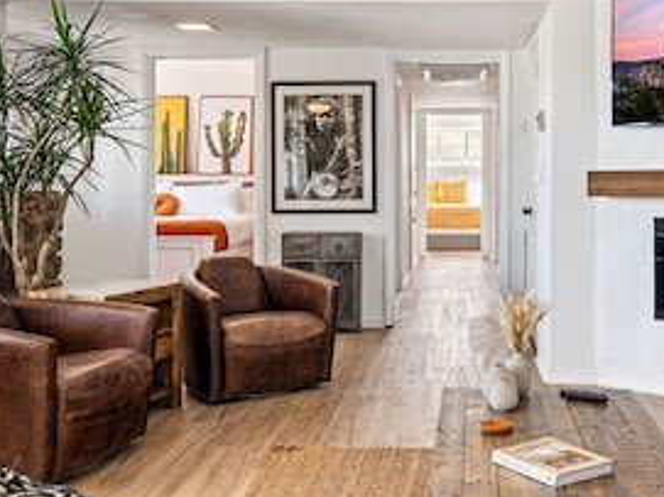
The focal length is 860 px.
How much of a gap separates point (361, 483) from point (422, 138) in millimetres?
8432

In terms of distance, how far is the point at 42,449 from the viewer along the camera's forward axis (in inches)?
132

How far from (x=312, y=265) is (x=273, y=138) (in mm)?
1034

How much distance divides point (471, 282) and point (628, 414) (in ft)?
21.9

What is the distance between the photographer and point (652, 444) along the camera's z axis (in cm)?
231

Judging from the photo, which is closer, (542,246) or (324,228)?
(542,246)

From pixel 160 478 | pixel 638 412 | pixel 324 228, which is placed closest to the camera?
pixel 638 412

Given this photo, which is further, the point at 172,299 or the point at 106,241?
the point at 106,241

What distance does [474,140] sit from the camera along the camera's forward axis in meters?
14.0

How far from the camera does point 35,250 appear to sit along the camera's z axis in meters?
4.41

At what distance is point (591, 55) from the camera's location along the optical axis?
4.58 meters

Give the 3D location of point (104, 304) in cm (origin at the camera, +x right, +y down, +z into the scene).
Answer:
(-98, 24, 403)

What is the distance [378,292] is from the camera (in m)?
6.75

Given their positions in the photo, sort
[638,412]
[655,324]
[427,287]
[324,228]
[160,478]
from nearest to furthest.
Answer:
1. [638,412]
2. [160,478]
3. [655,324]
4. [324,228]
5. [427,287]

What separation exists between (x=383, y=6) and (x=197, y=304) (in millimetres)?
1964

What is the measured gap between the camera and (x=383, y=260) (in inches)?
265

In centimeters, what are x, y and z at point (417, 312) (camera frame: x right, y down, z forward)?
(75, 54, 740)

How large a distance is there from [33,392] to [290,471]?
99cm

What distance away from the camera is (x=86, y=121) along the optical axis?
4236 millimetres

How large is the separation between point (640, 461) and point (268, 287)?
3.27 meters

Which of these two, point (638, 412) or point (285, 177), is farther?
point (285, 177)

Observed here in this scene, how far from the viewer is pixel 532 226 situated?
5.96 metres

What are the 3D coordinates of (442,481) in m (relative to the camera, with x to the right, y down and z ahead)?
(0.28, 0.57, 2.13)
